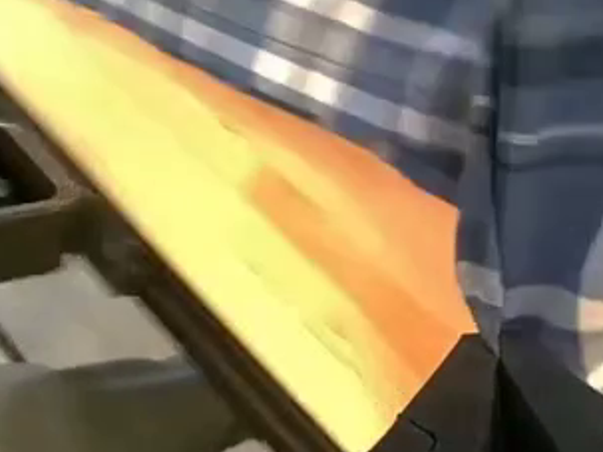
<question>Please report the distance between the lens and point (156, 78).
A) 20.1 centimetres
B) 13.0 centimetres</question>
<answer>A</answer>
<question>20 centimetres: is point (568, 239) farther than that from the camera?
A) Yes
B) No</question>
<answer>B</answer>
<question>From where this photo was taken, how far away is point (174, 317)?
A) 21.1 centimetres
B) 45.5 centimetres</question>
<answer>A</answer>
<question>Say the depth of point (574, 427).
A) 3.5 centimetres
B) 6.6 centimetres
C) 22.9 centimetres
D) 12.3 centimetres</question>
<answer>B</answer>
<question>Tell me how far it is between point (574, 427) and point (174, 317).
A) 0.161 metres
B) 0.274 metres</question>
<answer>A</answer>
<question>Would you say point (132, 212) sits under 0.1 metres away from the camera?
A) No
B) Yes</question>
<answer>A</answer>
